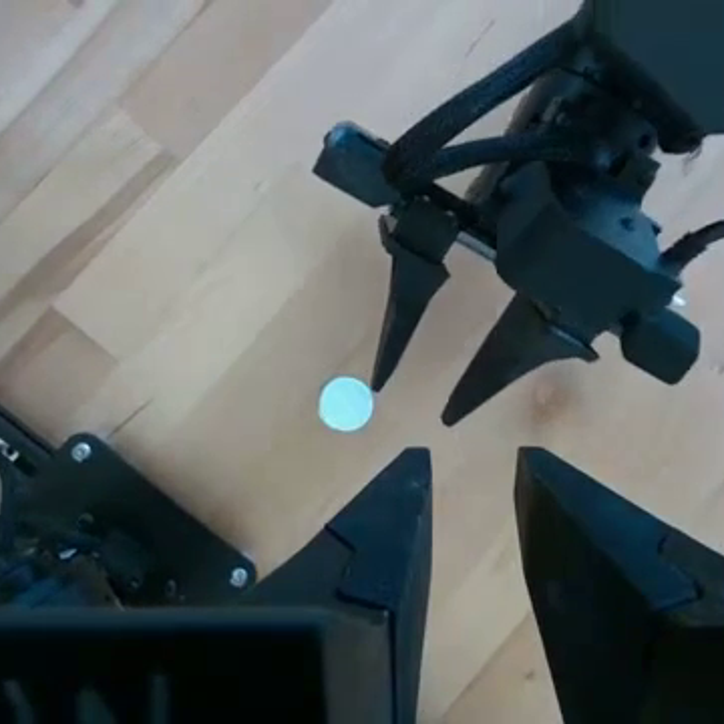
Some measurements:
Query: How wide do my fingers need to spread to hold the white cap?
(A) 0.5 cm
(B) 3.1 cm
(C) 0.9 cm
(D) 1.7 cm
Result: B
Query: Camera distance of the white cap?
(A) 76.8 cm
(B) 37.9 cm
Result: B
